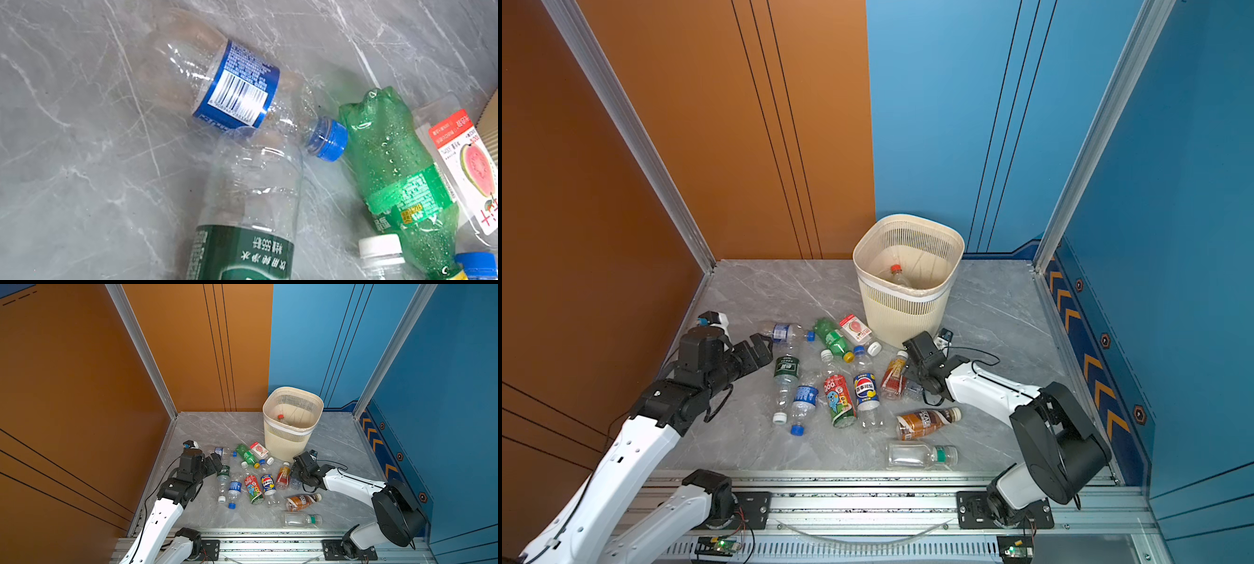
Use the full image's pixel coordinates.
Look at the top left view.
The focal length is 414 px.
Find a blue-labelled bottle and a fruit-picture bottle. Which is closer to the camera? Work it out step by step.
Blue-labelled bottle: pixel (232, 85), depth ≈ 27.1 cm
Fruit-picture bottle: pixel (475, 174), depth ≈ 34.7 cm
Comparison: 27.1 < 34.7
Closer: blue-labelled bottle
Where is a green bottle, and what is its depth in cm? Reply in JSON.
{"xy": [403, 180], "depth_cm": 30.4}
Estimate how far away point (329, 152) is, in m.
0.32
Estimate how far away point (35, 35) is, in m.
0.29
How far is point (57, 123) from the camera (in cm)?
27.4
